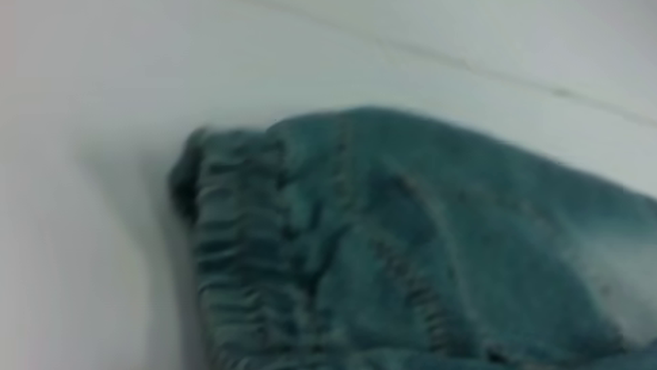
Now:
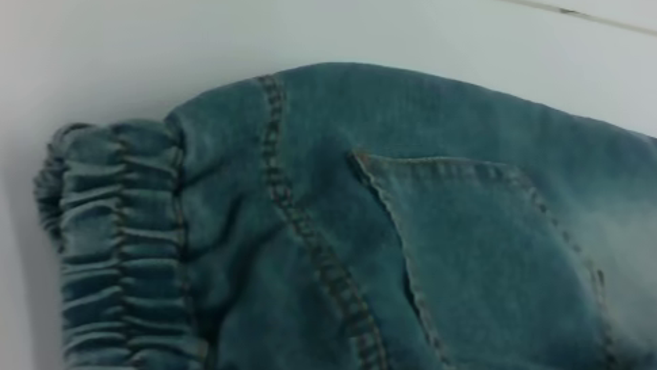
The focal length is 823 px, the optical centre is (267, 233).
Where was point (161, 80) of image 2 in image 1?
[250, 117]
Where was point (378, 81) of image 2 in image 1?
[415, 126]
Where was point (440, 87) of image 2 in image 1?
[463, 135]
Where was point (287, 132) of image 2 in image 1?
[351, 155]
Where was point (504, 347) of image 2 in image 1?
[534, 333]
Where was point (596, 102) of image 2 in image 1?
[585, 164]
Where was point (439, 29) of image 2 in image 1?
[454, 100]
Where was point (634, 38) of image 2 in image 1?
[611, 121]
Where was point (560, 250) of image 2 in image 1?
[570, 266]
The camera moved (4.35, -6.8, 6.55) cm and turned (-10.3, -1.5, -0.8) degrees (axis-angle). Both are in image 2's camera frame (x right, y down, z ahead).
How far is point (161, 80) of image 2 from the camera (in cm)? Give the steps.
Match in image 1: (250, 117)
Lens distortion: small
Corrected for the turn = (250, 117) rotated by (10.3, 1.5, 0.8) degrees = (274, -40)
Parallax in y = -40 − 80 = -120 px
Pixels from centre = -40 − 233 = -273 px
Depth = (focal length × move down − pixels from centre × move ahead) ÷ parallax = (823 × (-6.8) − (-273) × 6.55) ÷ (-120) = (-5596.4 − (-1788.15)) ÷ (-120) = -3808.25 ÷ (-120) = 31.7 cm
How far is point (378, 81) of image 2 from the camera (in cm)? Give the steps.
Match in image 1: (415, 126)
Lens distortion: small
Corrected for the turn = (415, 126) rotated by (10.3, 1.5, 0.8) degrees = (447, -28)
Parallax in y = -28 − 81 = -109 px
Pixels from centre = -28 − 233 = -261 px
Depth = (focal length × move down − pixels from centre × move ahead) ÷ parallax = (823 × (-6.8) − (-261) × 6.55) ÷ (-109) = (-5596.4 − (-1709.55)) ÷ (-109) = -3886.85 ÷ (-109) = 35.7 cm
